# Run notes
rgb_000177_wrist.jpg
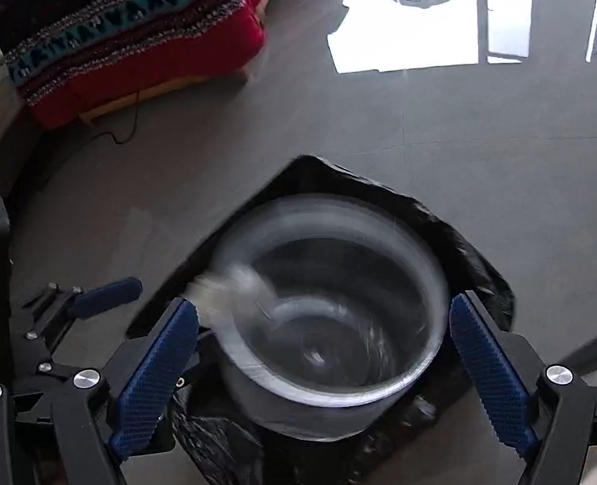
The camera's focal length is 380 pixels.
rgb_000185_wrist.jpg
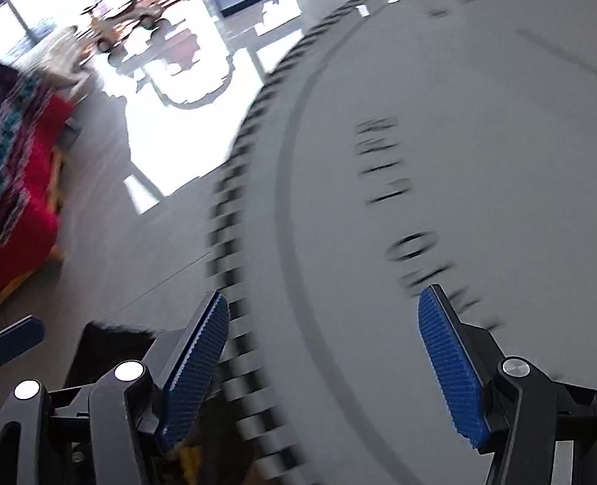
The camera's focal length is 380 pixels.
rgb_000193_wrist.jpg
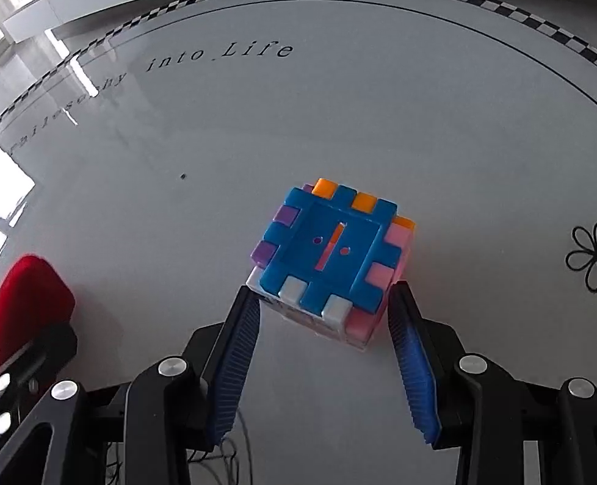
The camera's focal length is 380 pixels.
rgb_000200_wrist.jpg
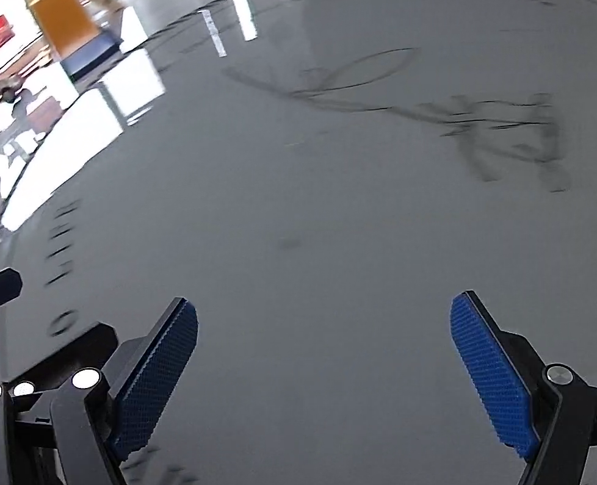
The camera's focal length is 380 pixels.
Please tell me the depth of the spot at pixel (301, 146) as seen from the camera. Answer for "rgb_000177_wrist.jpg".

79.9 centimetres

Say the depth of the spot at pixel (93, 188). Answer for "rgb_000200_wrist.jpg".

26.8 centimetres

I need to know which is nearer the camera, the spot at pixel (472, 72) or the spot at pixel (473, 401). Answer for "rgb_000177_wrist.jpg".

the spot at pixel (473, 401)

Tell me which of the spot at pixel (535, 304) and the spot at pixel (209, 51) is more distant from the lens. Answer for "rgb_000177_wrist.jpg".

the spot at pixel (209, 51)

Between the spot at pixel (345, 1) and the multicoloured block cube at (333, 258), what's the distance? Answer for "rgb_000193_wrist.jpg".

24.5 centimetres

